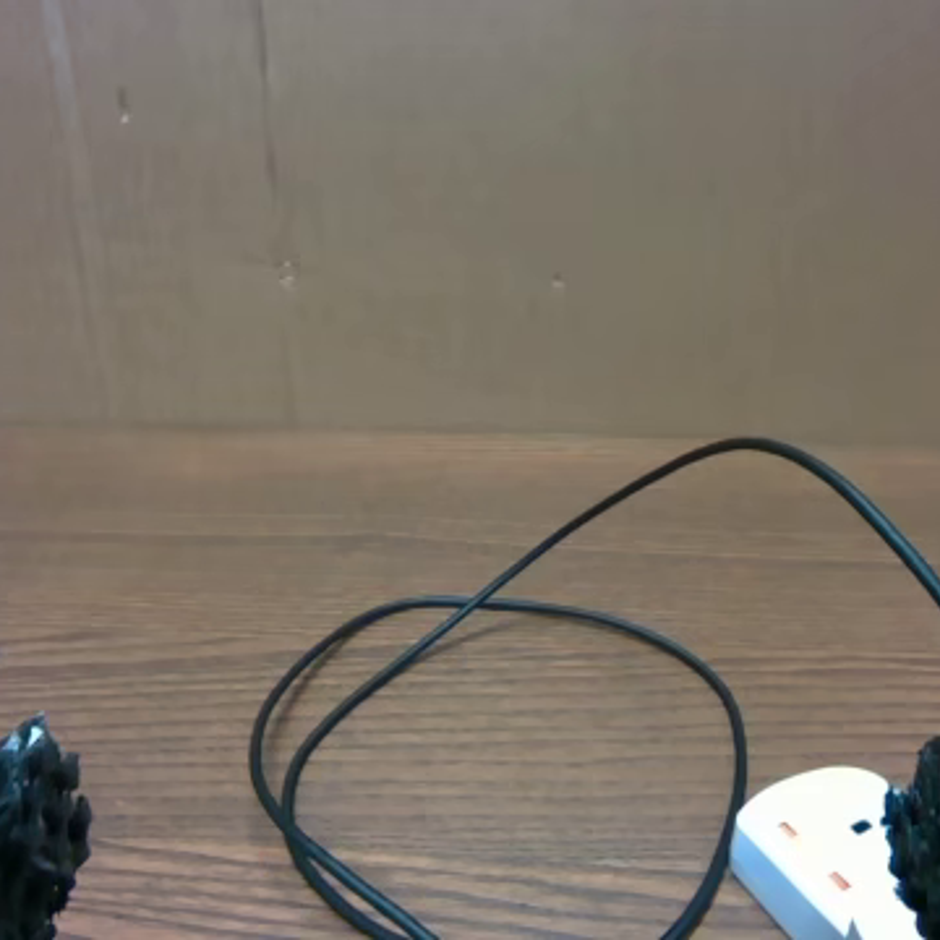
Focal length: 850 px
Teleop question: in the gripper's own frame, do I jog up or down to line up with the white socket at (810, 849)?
In the tool frame, pointing straight at the white socket at (810, 849) requires the gripper to move down.
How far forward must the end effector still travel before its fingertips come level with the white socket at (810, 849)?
Counting only the direction the gripper points, the white socket at (810, 849) is ahead of the jaw tips by 12.7 centimeters.
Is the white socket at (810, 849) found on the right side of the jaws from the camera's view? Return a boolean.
True
